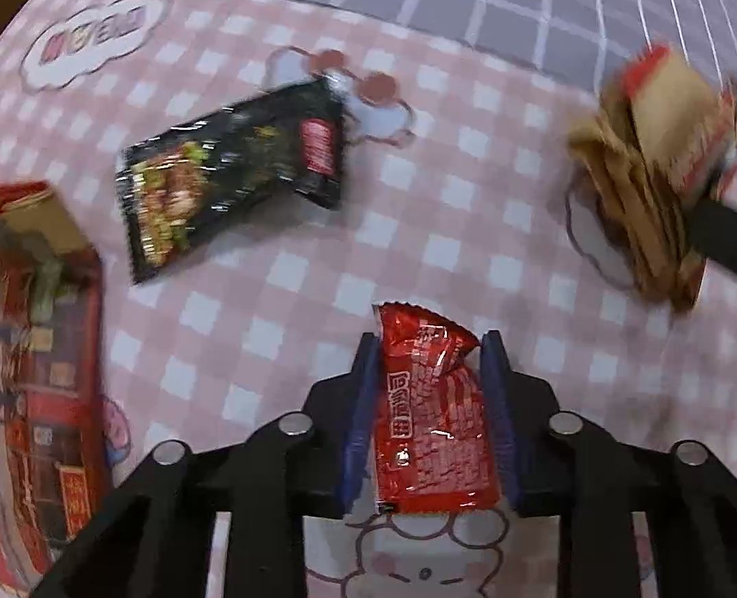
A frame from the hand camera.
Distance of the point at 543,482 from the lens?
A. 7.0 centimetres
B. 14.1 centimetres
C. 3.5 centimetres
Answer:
A.
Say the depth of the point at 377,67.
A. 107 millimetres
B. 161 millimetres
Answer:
B.
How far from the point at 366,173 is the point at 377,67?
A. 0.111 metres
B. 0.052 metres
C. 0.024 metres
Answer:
B.
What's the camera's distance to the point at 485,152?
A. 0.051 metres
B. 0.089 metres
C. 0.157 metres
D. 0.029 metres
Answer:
C.
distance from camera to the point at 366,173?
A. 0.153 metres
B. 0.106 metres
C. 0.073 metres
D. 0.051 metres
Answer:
A.
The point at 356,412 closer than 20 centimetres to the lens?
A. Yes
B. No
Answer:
A.
